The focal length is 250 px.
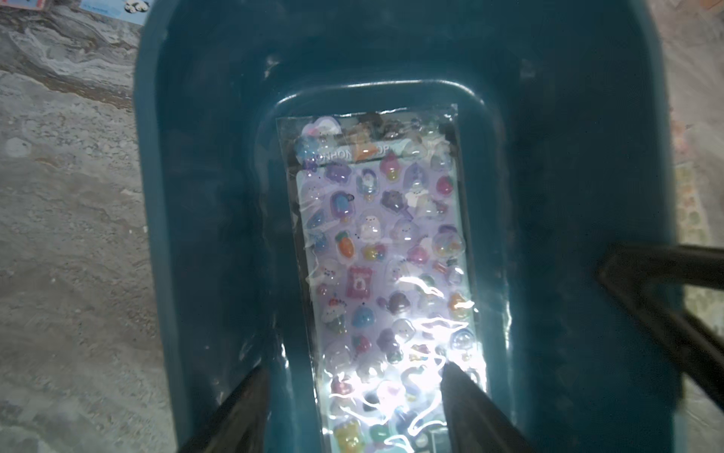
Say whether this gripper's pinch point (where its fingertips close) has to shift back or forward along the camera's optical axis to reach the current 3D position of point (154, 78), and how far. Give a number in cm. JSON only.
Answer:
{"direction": "back", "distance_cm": 2.6}

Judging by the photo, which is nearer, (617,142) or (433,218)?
(617,142)

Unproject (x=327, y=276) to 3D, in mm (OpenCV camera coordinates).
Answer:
(-15, 21, 131)

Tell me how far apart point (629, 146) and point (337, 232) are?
0.373 ft

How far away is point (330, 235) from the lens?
13.0cm

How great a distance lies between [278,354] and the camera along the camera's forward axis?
0.126 m

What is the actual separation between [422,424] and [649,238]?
4.42 inches

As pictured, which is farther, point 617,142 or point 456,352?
point 456,352

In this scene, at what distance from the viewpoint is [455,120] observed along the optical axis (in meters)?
0.124

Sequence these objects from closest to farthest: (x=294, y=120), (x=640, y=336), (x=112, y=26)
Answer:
(x=640, y=336)
(x=294, y=120)
(x=112, y=26)

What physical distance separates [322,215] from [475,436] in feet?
0.322

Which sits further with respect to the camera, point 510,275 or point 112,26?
point 112,26

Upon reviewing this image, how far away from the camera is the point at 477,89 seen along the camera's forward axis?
0.389ft

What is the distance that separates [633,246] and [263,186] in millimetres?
146

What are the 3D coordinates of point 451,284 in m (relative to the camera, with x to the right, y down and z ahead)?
(0.047, 0.024, 0.123)

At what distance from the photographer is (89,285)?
133 mm

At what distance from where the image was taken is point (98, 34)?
0.480 ft

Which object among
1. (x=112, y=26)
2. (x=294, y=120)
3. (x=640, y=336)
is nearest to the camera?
(x=640, y=336)

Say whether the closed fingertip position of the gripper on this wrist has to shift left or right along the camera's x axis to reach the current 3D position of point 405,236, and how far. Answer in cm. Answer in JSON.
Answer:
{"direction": "right", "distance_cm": 2.5}

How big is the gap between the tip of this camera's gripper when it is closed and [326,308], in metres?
0.040

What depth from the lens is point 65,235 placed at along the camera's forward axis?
13.2 centimetres

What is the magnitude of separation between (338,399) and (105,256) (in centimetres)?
14.3

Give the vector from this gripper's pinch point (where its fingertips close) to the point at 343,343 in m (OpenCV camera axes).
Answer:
(-0.006, 0.003, 0.035)

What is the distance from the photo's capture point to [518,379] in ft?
0.430

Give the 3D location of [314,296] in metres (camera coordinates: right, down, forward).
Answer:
(-0.021, 0.031, 0.130)

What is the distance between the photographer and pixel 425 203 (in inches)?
5.07
